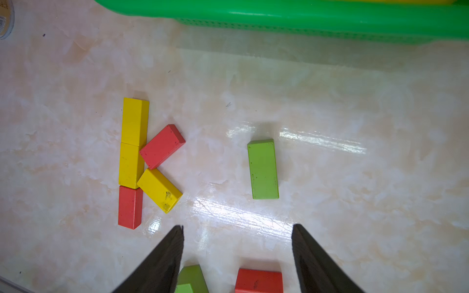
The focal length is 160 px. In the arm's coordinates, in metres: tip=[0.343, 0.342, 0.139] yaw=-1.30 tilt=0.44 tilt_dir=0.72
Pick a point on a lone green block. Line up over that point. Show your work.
Lone green block: at (263, 169)
Where the gripper would land: (253, 182)
Gap right in the image ≈ 0.012 m
Gap up in the image ≈ 0.015 m
Image right, in the arm's axes = (cos(yaw), sin(yaw)) = (cos(-1.30), sin(-1.30)) = (0.267, -0.964)
Image up, in the arm's axes = (-sin(yaw), cos(yaw)) = (0.964, 0.267)
Move = gap right × image right + gap up × image up = 0.012 × (0.267, -0.964) + 0.015 × (0.964, 0.267) = (0.018, -0.008) m
Goal = tip + move = (0.343, 0.342) + (0.018, -0.008) = (0.361, 0.334) m
Length of the move = √(0.018² + (-0.008)²) = 0.01970 m
Already lined up (within 0.02 m)? 0.01970 < 0.02, so yes
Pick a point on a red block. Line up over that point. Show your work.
Red block: at (129, 206)
Where the gripper would land: (253, 182)
Gap right in the image ≈ -0.188 m
Gap up in the image ≈ -0.053 m
Image right, in the arm's axes = (cos(yaw), sin(yaw)) = (cos(-1.30), sin(-1.30)) = (0.267, -0.964)
Image up, in the arm's axes = (-sin(yaw), cos(yaw)) = (0.964, 0.267)
Move = gap right × image right + gap up × image up = -0.188 × (0.267, -0.964) + (-0.053) × (0.964, 0.267) = (-0.101, 0.167) m
Goal = tip + move = (0.343, 0.342) + (-0.101, 0.167) = (0.242, 0.509) m
Length of the move = √((-0.101)² + 0.167²) = 0.195 m
Already lined up (within 0.02 m)? 0.195 ≥ 0.02, so no
